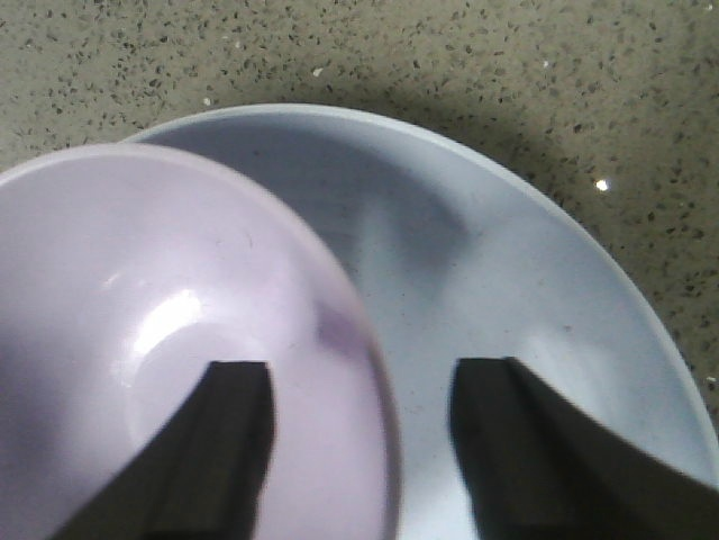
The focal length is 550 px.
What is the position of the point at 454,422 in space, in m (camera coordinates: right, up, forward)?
(0.017, -0.032, 0.105)

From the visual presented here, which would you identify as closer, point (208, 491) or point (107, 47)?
point (208, 491)

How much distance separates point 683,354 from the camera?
0.159 m

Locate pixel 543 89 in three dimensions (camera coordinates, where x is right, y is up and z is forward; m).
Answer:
(0.056, 0.050, 0.173)

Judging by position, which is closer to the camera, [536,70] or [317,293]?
[317,293]

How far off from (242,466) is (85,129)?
6.28 inches

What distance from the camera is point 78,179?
0.134 meters

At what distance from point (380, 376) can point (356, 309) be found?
0.048 feet

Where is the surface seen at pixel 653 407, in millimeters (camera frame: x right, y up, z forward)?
(71, -38, 138)

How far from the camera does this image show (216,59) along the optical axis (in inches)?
7.66

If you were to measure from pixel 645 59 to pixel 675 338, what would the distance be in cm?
8.2

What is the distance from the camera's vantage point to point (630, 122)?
167 millimetres

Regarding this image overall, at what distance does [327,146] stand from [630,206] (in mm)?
90

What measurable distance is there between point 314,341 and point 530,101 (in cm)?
9.8

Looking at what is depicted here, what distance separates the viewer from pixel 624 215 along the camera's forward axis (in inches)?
6.50

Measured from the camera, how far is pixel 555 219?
0.140 meters

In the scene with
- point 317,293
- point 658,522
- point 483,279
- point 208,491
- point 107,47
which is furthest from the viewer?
point 107,47

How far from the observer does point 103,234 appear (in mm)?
149

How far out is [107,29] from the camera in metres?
0.205

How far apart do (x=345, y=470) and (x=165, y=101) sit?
5.44 inches

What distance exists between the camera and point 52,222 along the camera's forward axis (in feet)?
0.464

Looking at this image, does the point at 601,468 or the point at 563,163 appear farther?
the point at 563,163

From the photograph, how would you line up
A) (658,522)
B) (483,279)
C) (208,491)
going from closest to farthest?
(658,522) → (208,491) → (483,279)
